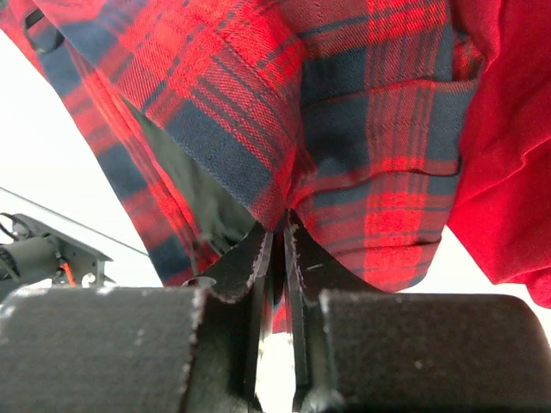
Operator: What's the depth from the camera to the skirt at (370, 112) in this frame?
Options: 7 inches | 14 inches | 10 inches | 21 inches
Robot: 7 inches
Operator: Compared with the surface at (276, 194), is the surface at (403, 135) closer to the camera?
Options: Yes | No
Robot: No
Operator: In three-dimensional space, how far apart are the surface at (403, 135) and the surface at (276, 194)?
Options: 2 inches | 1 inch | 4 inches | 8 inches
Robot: 4 inches
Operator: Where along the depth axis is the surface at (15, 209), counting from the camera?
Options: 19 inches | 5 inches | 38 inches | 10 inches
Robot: 19 inches
